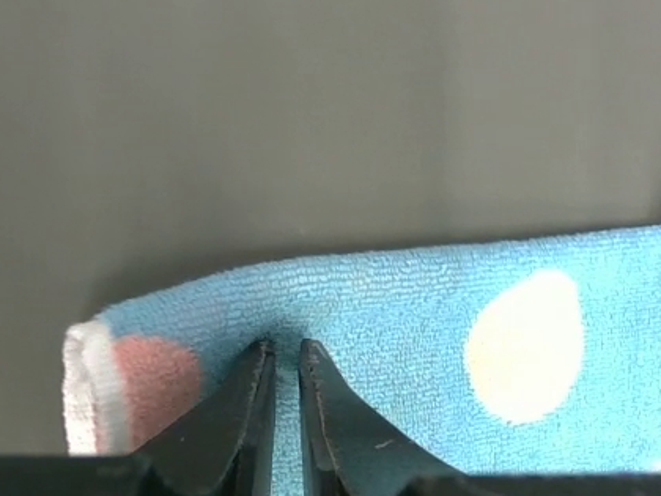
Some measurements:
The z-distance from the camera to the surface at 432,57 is 17 cm.
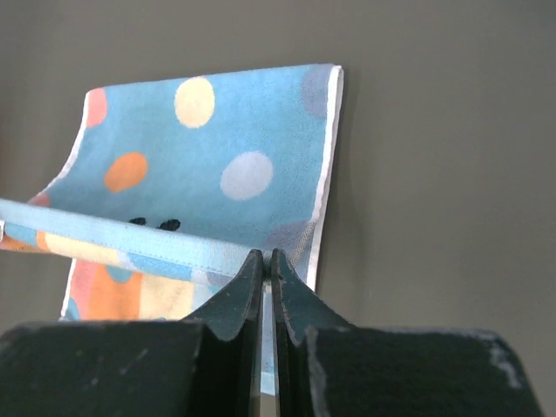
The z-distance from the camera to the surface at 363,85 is 26 cm.
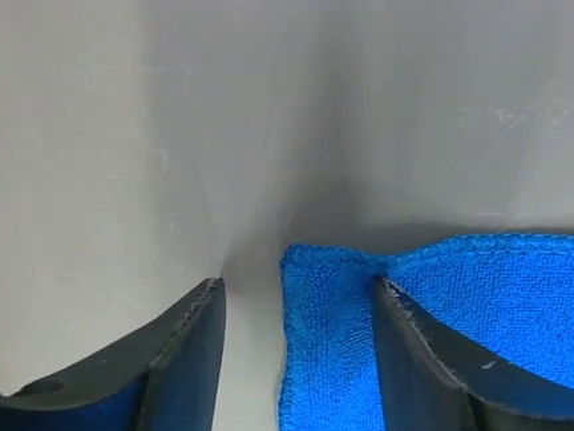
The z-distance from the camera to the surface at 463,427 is 7 cm.
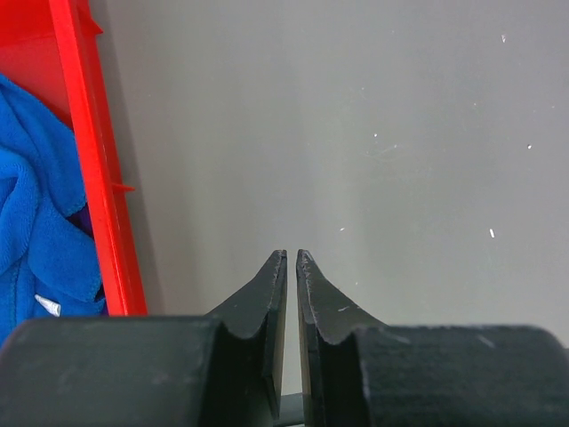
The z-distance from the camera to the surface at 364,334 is 3 cm.
